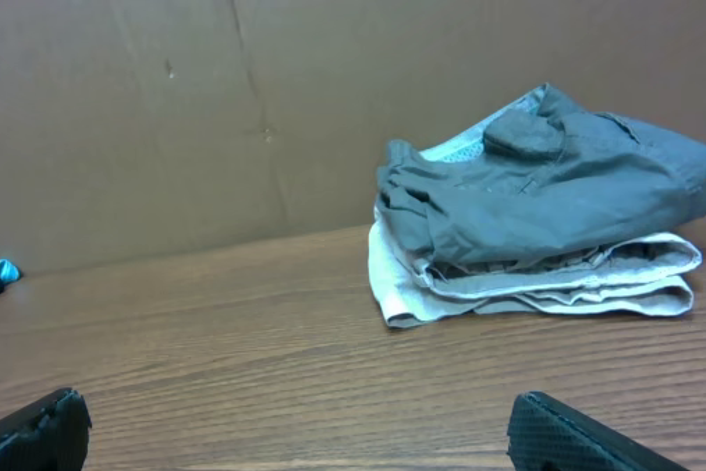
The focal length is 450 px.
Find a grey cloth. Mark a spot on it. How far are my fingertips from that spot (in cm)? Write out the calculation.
Where the fingertips would meet: pixel (297, 414), depth ≈ 9.5 cm
Grey cloth: pixel (585, 180), depth ≈ 40.6 cm
Forward = object depth - fingertip depth = 40.6 - 9.5 = 31.1 cm
Right of the fingertips ≈ 26.0 cm
Down from the fingertips ≈ -9.7 cm
Total distance = √(forward² + right² + down²) = √(31.1² + 26.0² + (-9.7)²) = 41.7 cm
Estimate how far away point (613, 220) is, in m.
0.37
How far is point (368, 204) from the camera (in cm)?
64.7
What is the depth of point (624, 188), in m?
0.38
